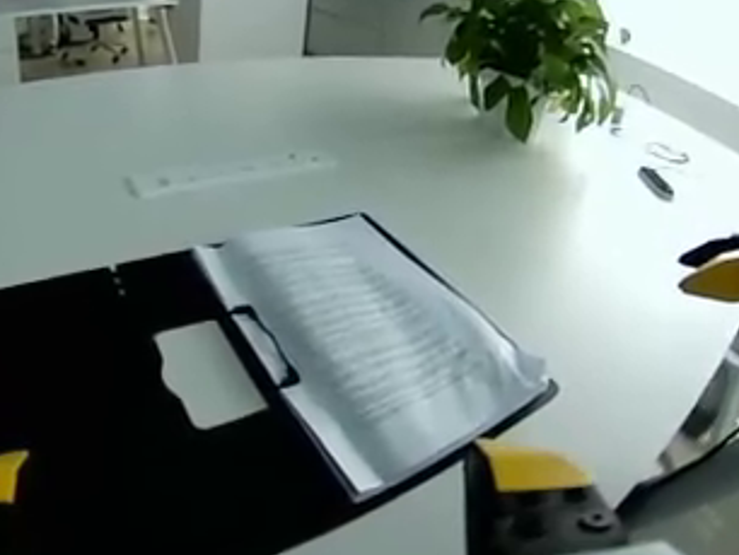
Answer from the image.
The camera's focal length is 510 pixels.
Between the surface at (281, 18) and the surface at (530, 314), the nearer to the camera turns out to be the surface at (530, 314).
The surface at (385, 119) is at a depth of 0.935 m.
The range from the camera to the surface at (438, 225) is 0.637 m.
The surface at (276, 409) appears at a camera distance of 0.366 m.
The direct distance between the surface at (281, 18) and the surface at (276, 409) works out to 3.011 m.
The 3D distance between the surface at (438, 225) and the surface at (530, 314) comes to 0.177 m.
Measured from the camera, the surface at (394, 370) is 0.410 m away.
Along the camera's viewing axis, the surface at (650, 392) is 0.456 m out.
